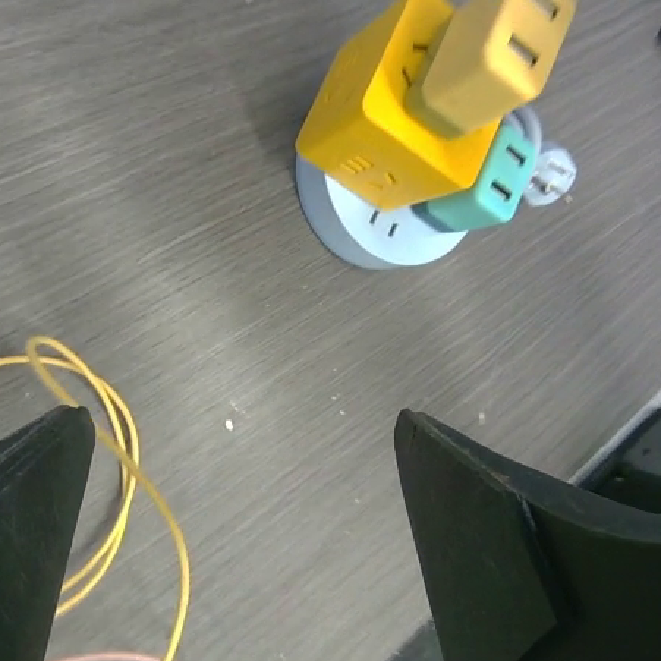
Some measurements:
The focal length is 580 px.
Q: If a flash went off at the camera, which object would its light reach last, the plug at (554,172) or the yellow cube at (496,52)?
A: The plug
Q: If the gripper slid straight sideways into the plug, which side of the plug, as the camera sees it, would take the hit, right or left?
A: Left
